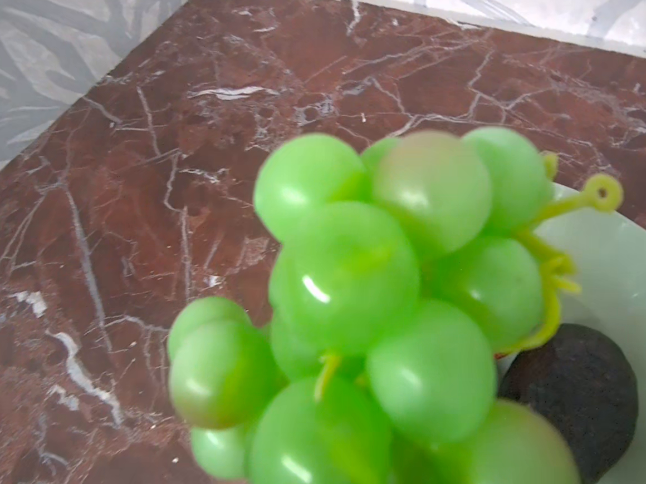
straight-line distance the surface at <535, 102> to the surface at <510, 53> - 6.7 centimeters
straight-line distance the surface at <607, 434> to the surface at <355, 72> - 36.2 centimeters
straight-line distance the surface at <427, 406> to the surface at <45, 108> - 68.6 centimeters
the surface at <120, 472> depth - 29.0 centimeters
farthest of the surface at <535, 102> and the surface at <607, 434> - the surface at <535, 102>
the surface at <427, 406> depth (from camera) - 6.3 centimeters
far object the surface at <355, 72> vs the surface at <45, 108> - the surface at <45, 108>
